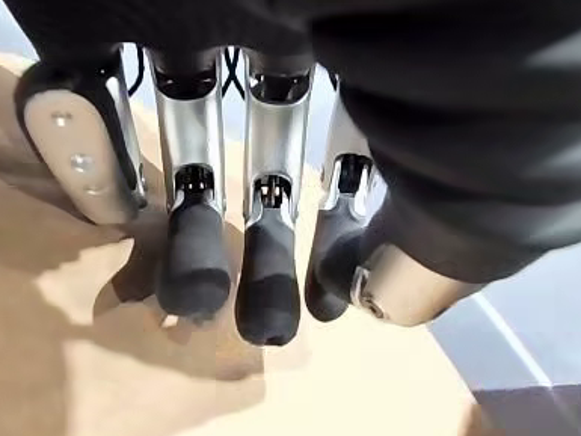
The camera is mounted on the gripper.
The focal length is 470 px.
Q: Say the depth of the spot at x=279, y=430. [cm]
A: 11.5
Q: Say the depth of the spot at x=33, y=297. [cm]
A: 10.3
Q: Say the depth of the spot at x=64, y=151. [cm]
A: 9.8
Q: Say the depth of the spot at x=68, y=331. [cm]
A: 10.3
